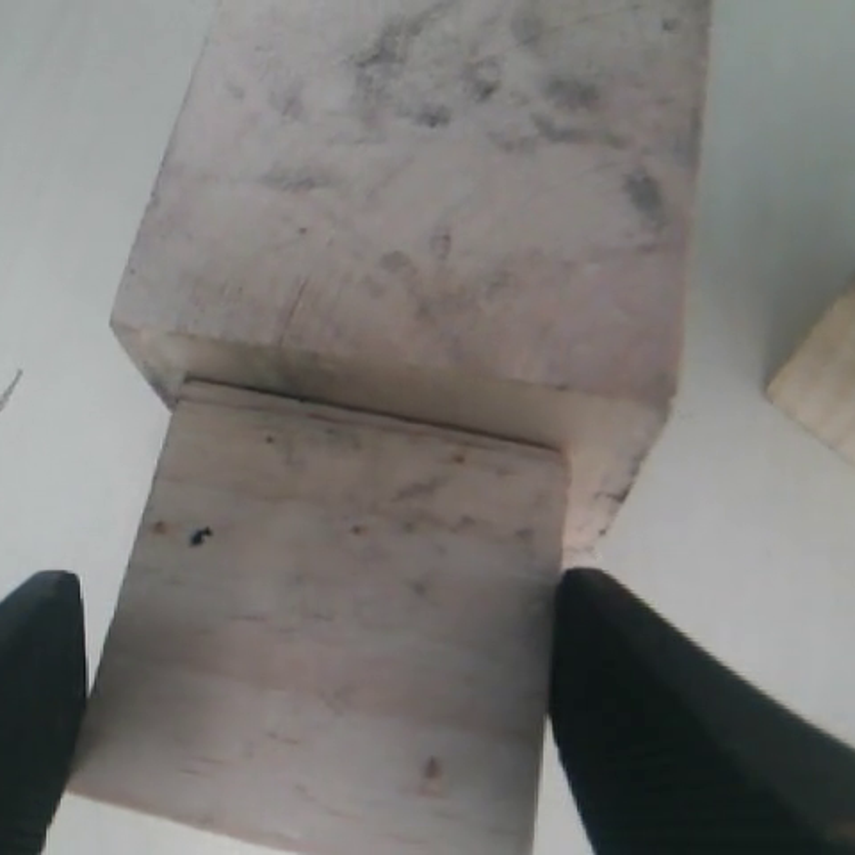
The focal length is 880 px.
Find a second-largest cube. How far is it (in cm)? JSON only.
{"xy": [335, 659], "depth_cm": 11.3}
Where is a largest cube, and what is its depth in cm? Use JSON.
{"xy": [442, 195], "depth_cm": 11.8}
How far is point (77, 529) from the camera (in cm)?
19.9
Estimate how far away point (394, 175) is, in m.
0.12
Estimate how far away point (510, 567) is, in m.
0.11
